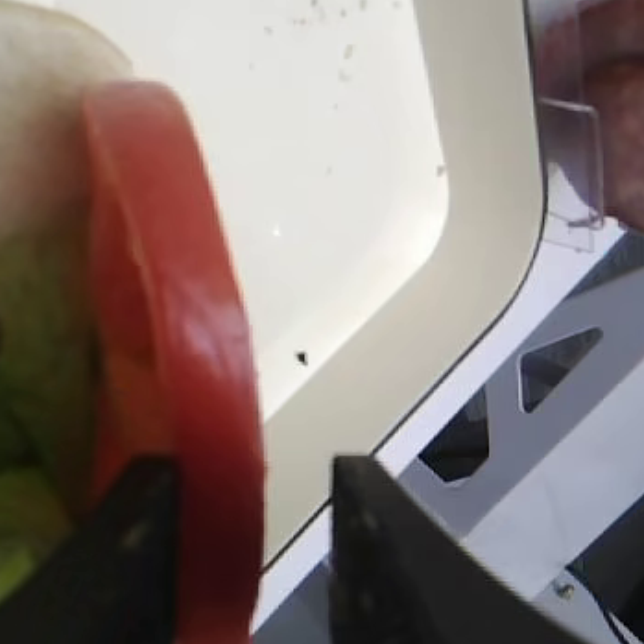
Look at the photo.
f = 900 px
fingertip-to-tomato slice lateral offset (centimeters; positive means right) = -1.0
